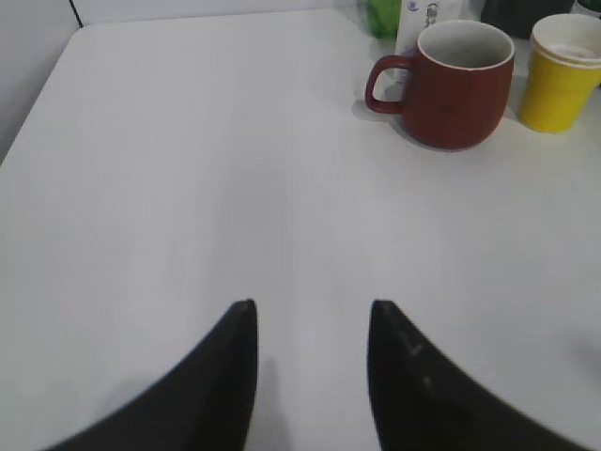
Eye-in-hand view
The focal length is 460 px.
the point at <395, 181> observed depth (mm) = 386
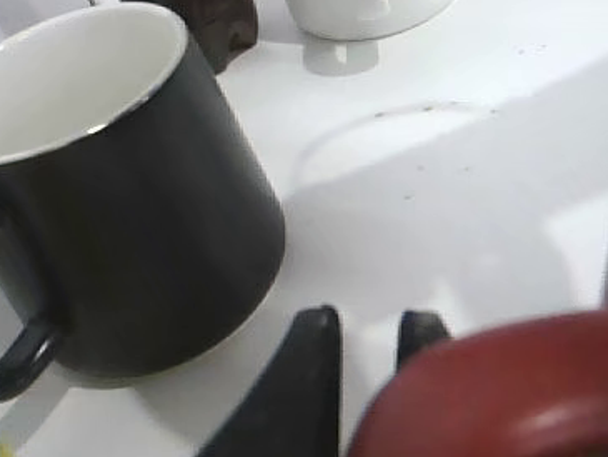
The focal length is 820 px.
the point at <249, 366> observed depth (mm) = 212
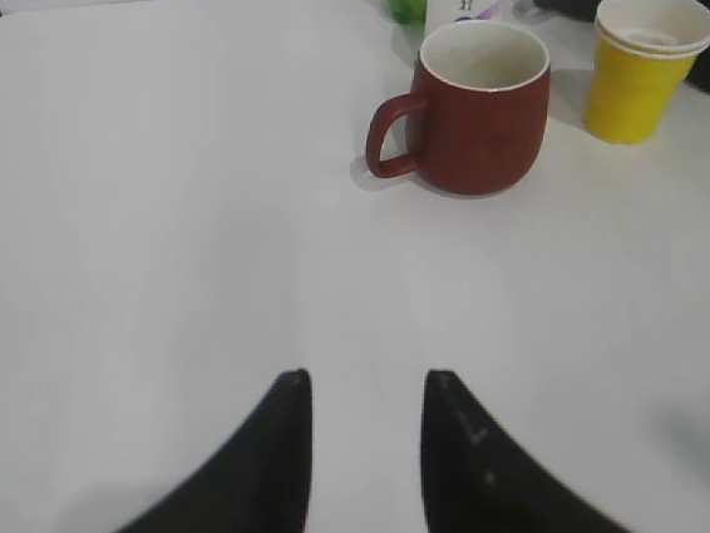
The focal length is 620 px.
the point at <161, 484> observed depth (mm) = 285
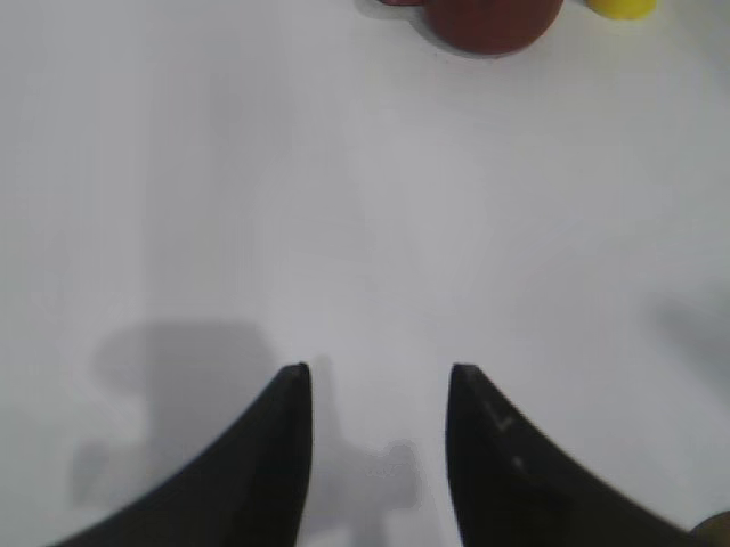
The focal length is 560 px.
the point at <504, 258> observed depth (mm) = 297
